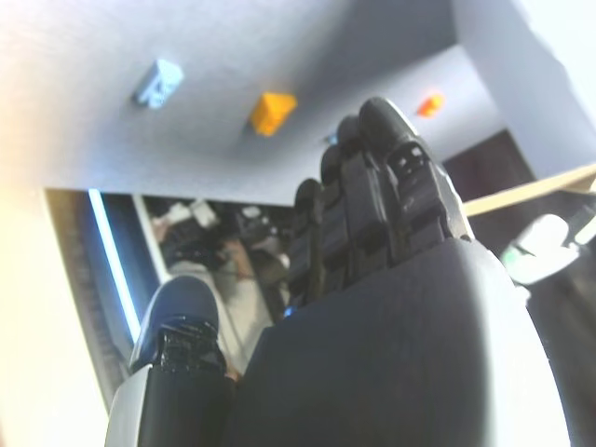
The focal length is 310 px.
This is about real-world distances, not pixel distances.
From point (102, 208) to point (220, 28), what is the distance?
46.2 cm

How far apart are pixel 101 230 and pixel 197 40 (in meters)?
0.441

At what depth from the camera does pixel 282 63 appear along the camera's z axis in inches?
9.52

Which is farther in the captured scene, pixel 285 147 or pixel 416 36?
pixel 285 147

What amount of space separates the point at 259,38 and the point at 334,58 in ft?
0.244

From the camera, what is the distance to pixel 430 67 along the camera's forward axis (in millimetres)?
329

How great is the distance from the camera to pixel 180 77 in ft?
0.682

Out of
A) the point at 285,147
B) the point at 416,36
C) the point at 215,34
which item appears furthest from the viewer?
the point at 285,147

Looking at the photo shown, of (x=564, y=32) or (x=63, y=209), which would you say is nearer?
(x=564, y=32)

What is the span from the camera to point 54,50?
163 mm

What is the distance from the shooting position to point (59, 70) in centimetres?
17.5

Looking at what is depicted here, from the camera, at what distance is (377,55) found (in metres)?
0.277

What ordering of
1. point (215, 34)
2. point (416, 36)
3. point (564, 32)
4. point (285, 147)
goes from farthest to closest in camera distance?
point (285, 147), point (416, 36), point (215, 34), point (564, 32)

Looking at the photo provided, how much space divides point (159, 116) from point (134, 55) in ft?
0.206

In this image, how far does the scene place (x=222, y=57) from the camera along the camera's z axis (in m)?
0.213

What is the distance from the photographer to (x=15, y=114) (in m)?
0.189

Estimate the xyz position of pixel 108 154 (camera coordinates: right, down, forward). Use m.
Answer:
(-0.180, -0.072, 0.262)

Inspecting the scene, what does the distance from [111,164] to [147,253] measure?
0.328m

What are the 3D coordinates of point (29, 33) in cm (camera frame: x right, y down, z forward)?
(-14.7, -10.4, 15.0)

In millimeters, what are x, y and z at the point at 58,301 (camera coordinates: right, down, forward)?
(-367, 89, 426)

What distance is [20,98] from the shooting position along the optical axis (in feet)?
0.592

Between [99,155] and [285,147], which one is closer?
[99,155]

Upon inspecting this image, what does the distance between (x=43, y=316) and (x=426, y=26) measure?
569 mm
